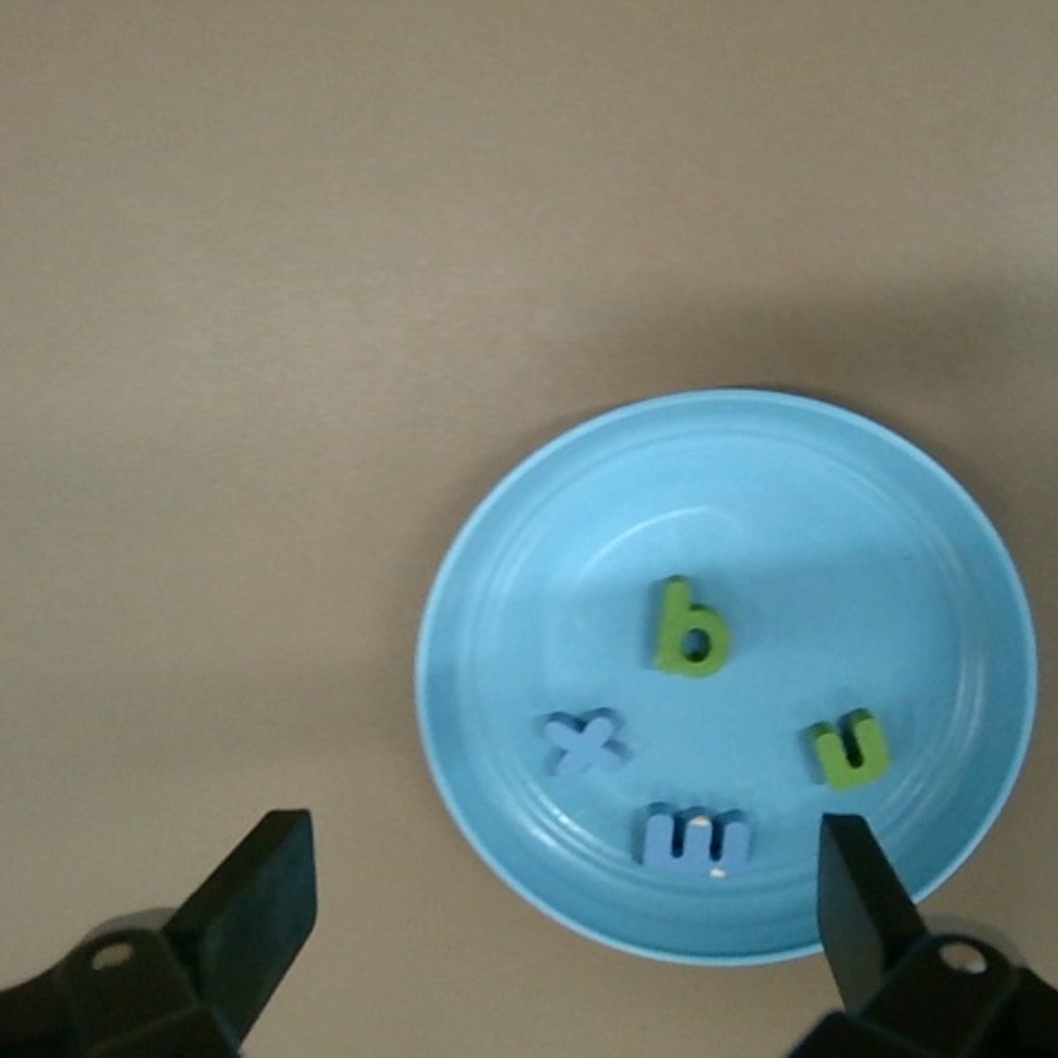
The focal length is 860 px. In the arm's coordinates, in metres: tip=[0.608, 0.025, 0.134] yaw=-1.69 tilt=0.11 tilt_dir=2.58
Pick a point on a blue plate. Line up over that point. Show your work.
Blue plate: at (790, 508)
Going straight down, the gripper lands at: (608, 643)
Offset right in the picture ≈ 0.062 m
Offset up in the picture ≈ 0.048 m
Picture right, in the arm's axes = (cos(yaw), sin(yaw)) = (cos(-1.69), sin(-1.69)) = (-0.119, -0.993)
Picture up, in the arm's axes = (-sin(yaw), cos(yaw)) = (0.993, -0.119)
Move = offset right × picture right + offset up × picture up = 0.062 × (-0.119, -0.993) + 0.048 × (0.993, -0.119) = (0.040, -0.067) m
Goal = tip + move = (0.608, 0.025) + (0.040, -0.067) = (0.648, -0.042) m
Length of the move = √(0.040² + (-0.067)²) = 0.078 m
Already lined up (within 0.02 m)? 0.078 ≥ 0.02, so no
